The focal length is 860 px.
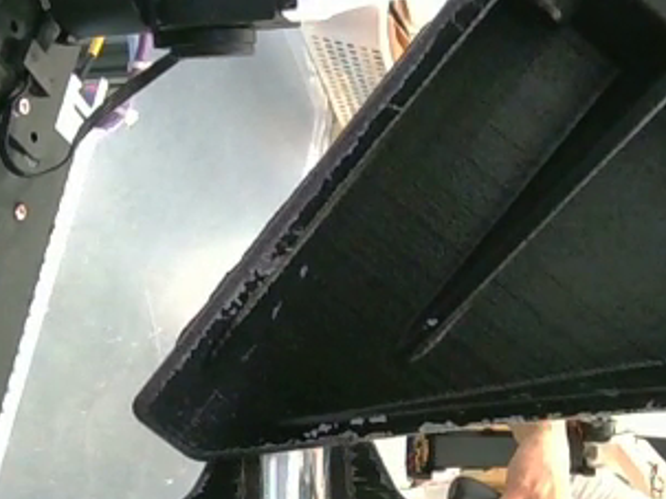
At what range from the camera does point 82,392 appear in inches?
20.75

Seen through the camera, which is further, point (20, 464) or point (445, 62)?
point (20, 464)

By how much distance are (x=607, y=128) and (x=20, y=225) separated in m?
0.410

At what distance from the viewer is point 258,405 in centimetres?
11.3

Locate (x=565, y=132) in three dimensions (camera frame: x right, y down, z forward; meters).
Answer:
(0.028, -0.014, 0.106)

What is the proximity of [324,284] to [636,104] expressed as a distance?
0.042m

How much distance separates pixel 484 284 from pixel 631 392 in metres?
0.023

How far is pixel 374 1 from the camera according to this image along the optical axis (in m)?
0.413

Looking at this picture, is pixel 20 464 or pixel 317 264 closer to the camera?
pixel 317 264

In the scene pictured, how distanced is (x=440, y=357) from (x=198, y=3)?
0.339m

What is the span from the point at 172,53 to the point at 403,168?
38.9cm

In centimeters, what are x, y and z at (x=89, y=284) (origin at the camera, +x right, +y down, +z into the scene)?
(-15.2, 2.2, 53.3)

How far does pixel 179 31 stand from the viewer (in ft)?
1.419

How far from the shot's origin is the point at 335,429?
11.4cm

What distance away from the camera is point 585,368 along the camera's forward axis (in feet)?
0.368

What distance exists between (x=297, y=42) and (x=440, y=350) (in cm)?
85.9

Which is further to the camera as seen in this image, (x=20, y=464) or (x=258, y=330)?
(x=20, y=464)

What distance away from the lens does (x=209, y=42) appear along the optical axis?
1.415 feet

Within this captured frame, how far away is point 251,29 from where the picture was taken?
434 millimetres

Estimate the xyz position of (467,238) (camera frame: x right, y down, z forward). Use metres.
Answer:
(0.017, -0.001, 0.108)

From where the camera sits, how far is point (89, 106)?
0.518 m
